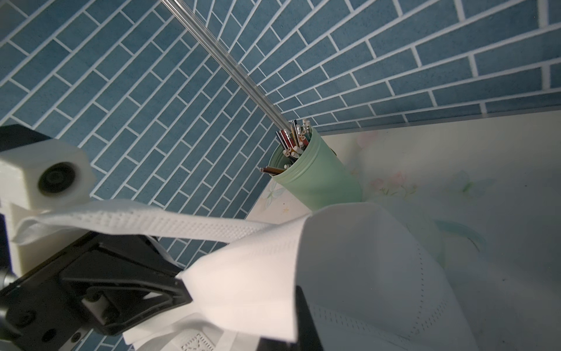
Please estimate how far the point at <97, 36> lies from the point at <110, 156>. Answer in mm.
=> 281
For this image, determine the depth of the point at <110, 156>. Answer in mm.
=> 540
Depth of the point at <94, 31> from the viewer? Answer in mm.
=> 496
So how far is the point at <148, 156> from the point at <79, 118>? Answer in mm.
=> 167
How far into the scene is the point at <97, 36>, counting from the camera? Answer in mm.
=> 500
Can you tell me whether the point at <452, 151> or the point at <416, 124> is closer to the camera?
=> point at <452, 151>
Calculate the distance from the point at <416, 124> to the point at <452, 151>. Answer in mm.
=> 108
